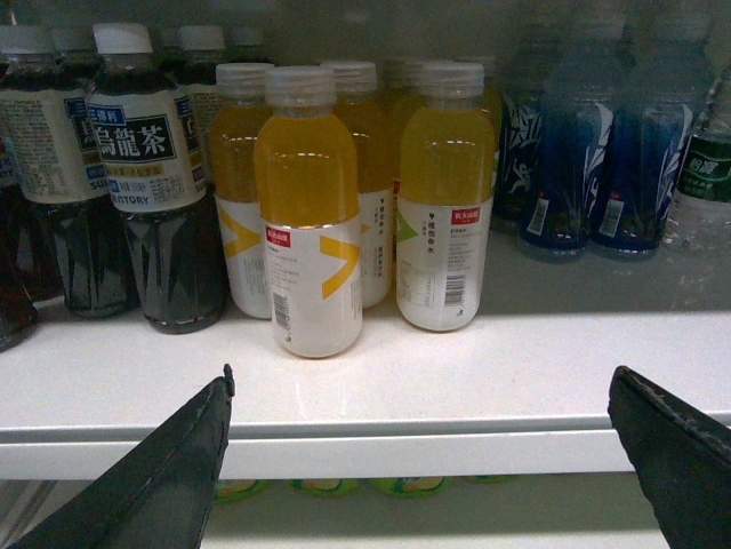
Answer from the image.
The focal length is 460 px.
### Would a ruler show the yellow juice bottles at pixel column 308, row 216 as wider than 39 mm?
yes

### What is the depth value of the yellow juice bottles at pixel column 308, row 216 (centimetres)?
26.8 cm

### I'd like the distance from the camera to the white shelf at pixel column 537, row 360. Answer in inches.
12.6 in

